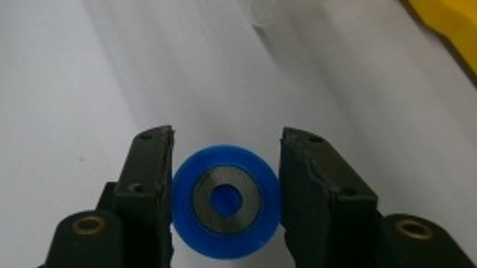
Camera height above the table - 15 cm
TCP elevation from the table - 5 cm
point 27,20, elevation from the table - 0 cm
